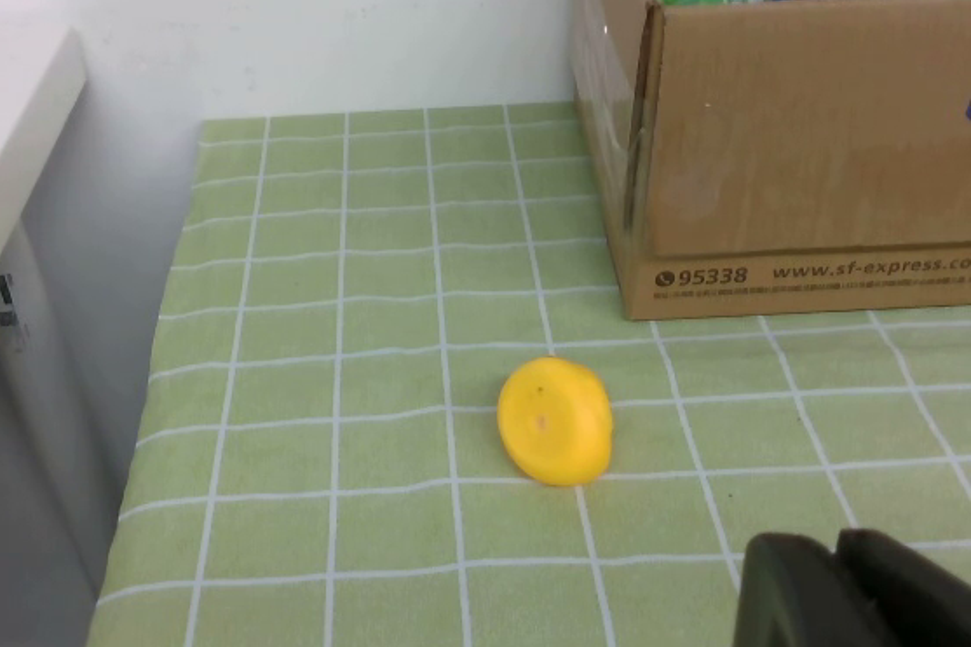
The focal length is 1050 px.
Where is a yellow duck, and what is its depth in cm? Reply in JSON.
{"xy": [553, 421], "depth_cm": 36.8}
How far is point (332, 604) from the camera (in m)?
0.344
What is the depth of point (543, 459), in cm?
37.1
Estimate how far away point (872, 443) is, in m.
0.387
